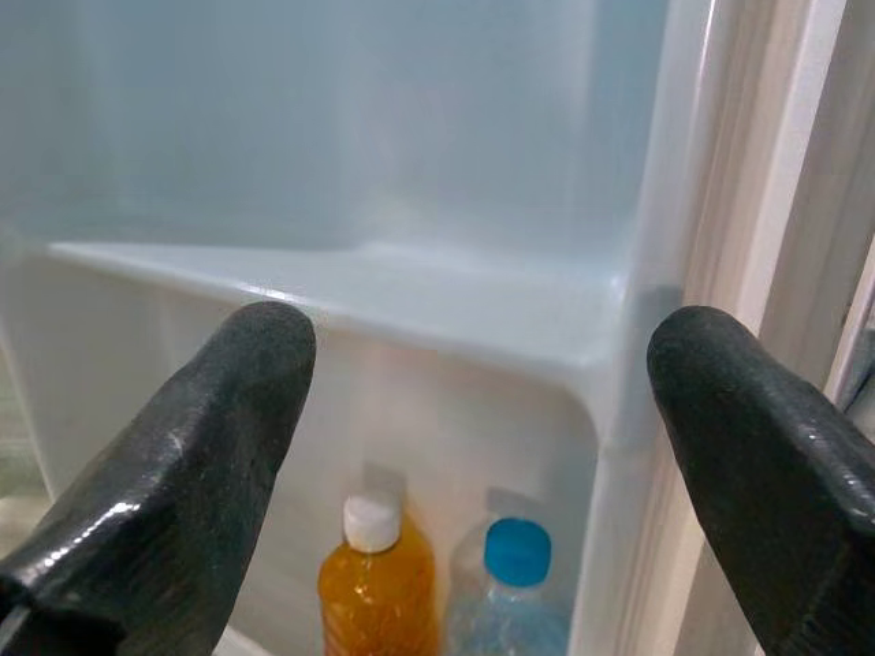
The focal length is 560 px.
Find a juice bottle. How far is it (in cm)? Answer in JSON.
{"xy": [375, 582], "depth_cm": 26.2}
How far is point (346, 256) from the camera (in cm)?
23.7
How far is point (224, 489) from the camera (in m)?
0.067
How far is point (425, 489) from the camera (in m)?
0.265
